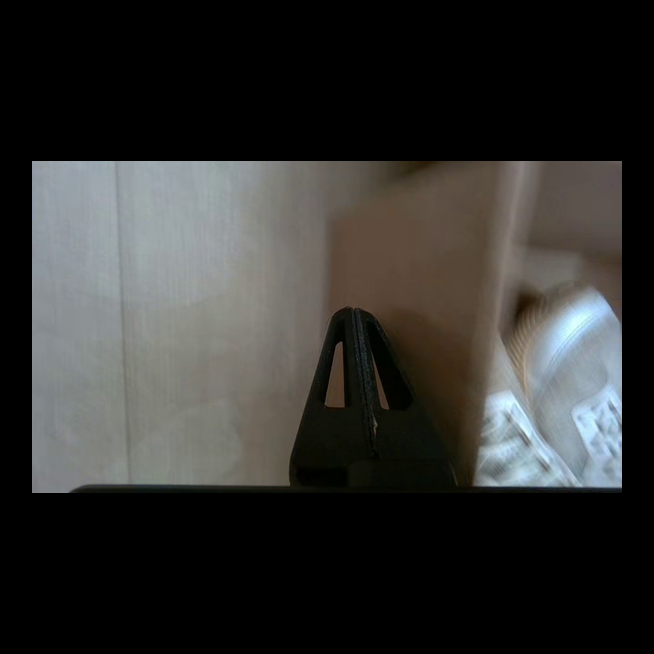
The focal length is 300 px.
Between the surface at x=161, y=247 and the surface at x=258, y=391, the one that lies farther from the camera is the surface at x=258, y=391.
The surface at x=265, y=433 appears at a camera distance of 209 mm.
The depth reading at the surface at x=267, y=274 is 187 mm.
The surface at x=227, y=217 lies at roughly 173 mm from the camera.
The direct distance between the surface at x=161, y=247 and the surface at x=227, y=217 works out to 40 mm.
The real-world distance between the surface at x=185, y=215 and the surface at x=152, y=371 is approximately 91 mm.
